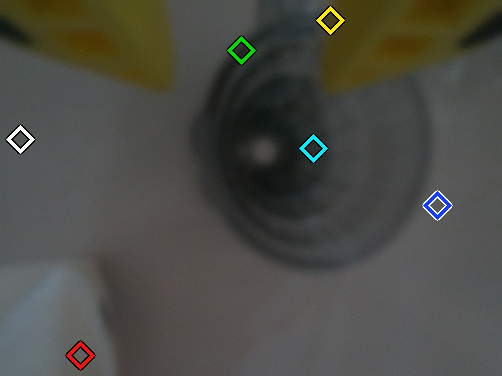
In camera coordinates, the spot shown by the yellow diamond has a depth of 9 centimetres.
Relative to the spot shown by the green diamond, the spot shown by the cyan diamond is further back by 7 centimetres.
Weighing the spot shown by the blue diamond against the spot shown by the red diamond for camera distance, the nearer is the spot shown by the red diamond.
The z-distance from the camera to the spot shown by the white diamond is 16 centimetres.
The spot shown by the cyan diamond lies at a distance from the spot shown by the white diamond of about 16 centimetres.
